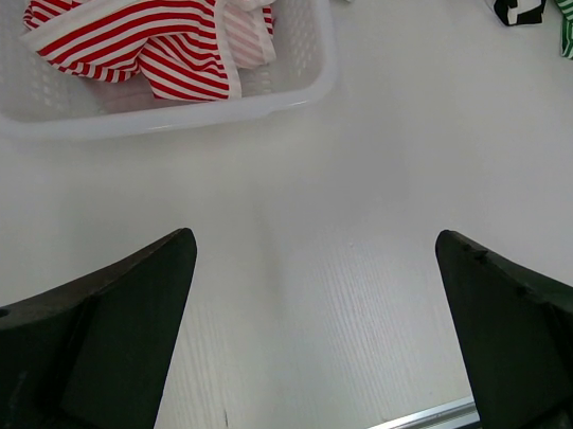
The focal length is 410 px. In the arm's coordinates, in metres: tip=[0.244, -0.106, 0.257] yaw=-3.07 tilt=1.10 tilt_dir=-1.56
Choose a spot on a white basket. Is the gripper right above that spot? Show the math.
White basket: pixel (32, 102)
Going straight down, the gripper lands at: (287, 267)
Error right in the image ≈ -0.210 m
Error up in the image ≈ 0.122 m
Image right, in the arm's axes = (cos(yaw), sin(yaw)) = (cos(-3.07), sin(-3.07)) = (-0.997, -0.072)
Image up, in the arm's axes = (-sin(yaw), cos(yaw)) = (0.072, -0.997)
Move = error right × image right + error up × image up = -0.210 × (-0.997, -0.072) + 0.122 × (0.072, -0.997) = (0.218, -0.107) m
Target = tip + move = (0.244, -0.106) + (0.218, -0.107) = (0.462, -0.213) m
Distance to move = √(0.218² + (-0.107)²) = 0.243 m
Lined up (within 0.02 m)? 0.243 ≥ 0.02, so no
